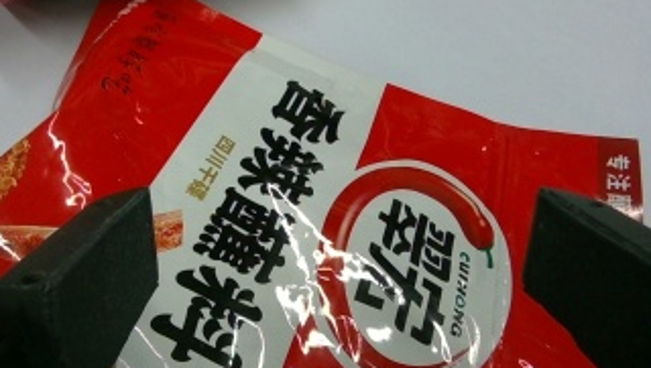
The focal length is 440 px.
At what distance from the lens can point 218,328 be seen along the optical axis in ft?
0.398

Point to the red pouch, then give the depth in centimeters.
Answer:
[310,230], 14.4 centimeters

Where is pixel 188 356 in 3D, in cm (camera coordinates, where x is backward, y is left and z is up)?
(-11.5, 3.6, -4.6)

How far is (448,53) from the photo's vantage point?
214mm

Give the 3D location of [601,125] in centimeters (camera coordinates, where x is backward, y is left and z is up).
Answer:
(-20.9, -12.7, 2.7)

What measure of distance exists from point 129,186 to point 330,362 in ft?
0.253

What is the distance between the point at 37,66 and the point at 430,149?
158 mm

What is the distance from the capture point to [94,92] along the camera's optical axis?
0.134m

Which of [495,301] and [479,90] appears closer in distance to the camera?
[495,301]

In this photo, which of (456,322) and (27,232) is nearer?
(27,232)

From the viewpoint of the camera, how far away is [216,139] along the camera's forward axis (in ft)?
0.487

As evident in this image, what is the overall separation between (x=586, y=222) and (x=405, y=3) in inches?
7.09

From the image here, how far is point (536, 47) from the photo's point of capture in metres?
0.230

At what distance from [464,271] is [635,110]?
142mm

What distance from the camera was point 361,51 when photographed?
20.3cm

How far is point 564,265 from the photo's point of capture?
0.275ft

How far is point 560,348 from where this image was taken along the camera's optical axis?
13.4 cm

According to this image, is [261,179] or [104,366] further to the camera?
[261,179]
